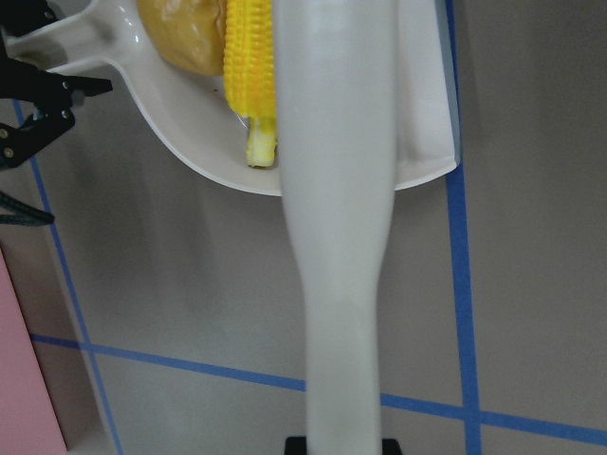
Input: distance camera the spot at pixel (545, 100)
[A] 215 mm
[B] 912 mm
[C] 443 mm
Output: A
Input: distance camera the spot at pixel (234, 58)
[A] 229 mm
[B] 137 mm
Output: A
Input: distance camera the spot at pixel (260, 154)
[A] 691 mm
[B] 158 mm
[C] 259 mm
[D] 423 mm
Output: C
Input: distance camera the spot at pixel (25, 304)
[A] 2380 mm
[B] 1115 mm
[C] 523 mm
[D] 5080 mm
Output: C
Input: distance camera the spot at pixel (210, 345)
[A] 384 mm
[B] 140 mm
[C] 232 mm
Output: A
